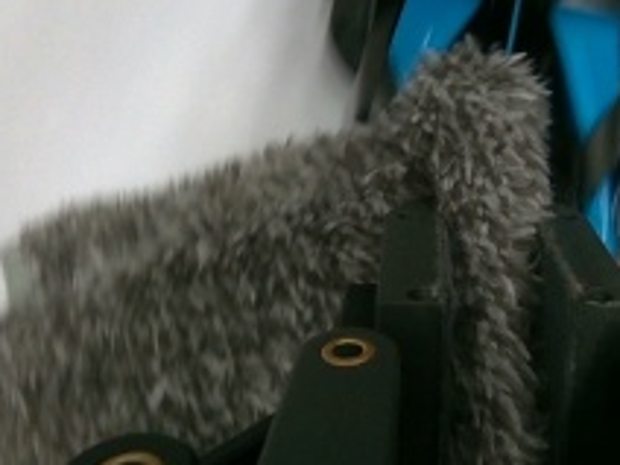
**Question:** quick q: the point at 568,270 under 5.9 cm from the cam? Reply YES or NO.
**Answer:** NO

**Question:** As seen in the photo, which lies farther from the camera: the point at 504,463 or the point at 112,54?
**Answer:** The point at 112,54

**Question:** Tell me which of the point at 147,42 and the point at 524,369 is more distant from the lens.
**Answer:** The point at 147,42

